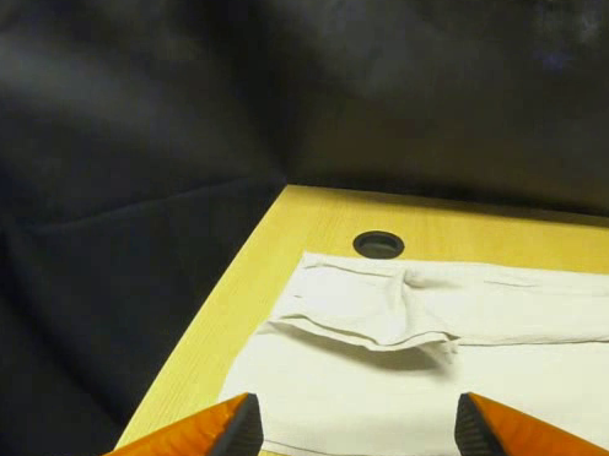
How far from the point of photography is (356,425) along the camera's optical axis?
0.209m

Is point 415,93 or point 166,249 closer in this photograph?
point 415,93

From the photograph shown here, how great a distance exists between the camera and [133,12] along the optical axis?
0.354 m

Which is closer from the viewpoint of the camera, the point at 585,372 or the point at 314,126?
the point at 585,372

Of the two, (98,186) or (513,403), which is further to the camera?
(98,186)

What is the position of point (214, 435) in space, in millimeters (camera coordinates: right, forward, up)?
(-32, 108, -75)

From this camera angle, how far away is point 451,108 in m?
0.381

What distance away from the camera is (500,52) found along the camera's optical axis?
0.318 m

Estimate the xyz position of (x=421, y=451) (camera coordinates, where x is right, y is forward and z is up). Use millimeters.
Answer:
(63, 186, -148)

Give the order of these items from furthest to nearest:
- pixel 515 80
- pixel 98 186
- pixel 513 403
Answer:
pixel 98 186, pixel 515 80, pixel 513 403

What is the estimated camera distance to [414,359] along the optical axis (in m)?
0.254

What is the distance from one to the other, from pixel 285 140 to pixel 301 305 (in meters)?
0.254

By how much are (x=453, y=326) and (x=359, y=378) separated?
0.088 m

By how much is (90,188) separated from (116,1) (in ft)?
0.836

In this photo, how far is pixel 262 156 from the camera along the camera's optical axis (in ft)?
1.665

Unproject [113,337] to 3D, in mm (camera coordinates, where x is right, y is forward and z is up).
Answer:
(-298, 531, -185)

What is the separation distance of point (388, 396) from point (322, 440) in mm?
56

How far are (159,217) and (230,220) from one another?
100 millimetres

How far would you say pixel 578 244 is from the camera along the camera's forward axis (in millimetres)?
381

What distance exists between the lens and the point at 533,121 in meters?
0.360

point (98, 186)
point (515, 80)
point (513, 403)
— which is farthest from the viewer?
point (98, 186)

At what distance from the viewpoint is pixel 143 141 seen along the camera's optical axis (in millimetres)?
440

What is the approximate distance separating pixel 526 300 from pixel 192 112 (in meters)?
0.429
